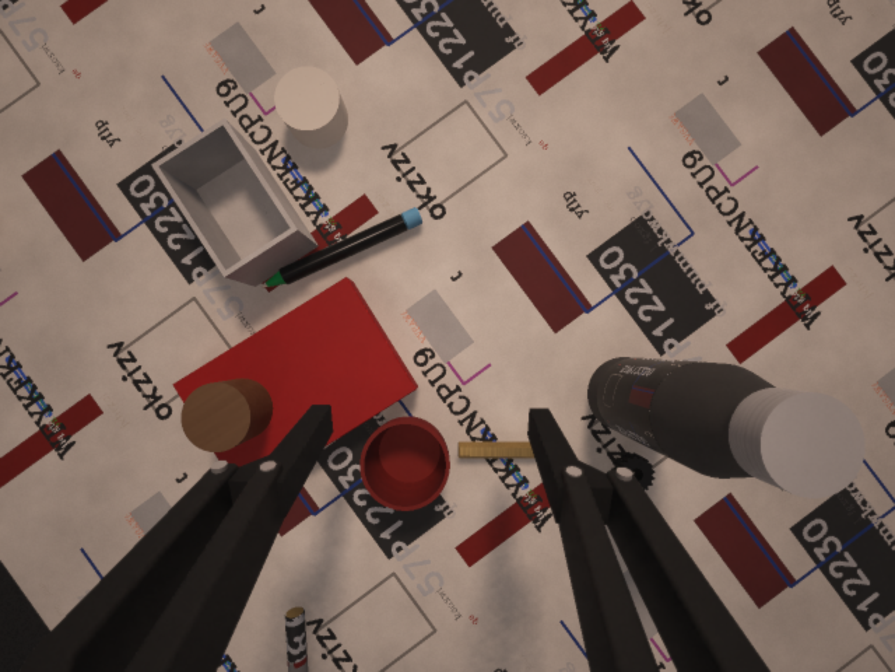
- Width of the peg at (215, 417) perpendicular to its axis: 3.3 cm
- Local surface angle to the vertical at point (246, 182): 90 deg
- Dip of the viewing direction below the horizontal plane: 89 deg
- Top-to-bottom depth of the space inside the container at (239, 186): 3.1 cm
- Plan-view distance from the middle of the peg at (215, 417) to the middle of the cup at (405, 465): 9.3 cm
